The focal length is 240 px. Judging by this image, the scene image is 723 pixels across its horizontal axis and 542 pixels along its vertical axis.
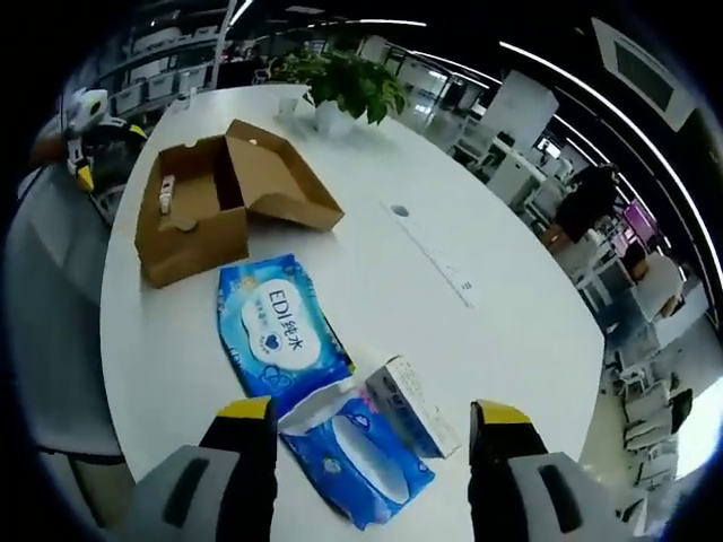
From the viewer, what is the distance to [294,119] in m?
0.69

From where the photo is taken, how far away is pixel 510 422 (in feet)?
0.24

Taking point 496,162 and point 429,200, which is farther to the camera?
point 496,162

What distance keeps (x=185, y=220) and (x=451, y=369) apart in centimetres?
39.8

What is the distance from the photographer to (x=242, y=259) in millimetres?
309

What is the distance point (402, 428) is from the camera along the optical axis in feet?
0.75

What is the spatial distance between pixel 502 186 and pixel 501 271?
2693mm

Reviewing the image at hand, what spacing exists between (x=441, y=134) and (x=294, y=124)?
4.41 m

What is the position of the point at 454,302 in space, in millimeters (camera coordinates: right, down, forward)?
(141, 21, 396)

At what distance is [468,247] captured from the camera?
51.1cm

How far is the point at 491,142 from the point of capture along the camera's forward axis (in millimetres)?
2361

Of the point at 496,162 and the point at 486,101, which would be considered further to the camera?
the point at 486,101

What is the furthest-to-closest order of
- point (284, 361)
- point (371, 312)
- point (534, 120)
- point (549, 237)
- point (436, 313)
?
point (534, 120) → point (549, 237) → point (436, 313) → point (371, 312) → point (284, 361)

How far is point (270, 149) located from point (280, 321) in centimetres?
43.9

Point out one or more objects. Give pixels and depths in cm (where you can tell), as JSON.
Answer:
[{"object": "large blue pack", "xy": [279, 333], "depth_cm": 23.7}, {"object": "white carton", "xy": [414, 405], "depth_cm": 20.8}, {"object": "plant", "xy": [346, 81]}, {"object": "box", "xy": [216, 203], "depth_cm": 34.4}]

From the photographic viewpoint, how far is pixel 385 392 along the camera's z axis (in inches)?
9.33

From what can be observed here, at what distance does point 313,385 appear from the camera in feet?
0.70

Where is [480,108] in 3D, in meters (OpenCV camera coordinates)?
(2.455, -4.125, 3.863)
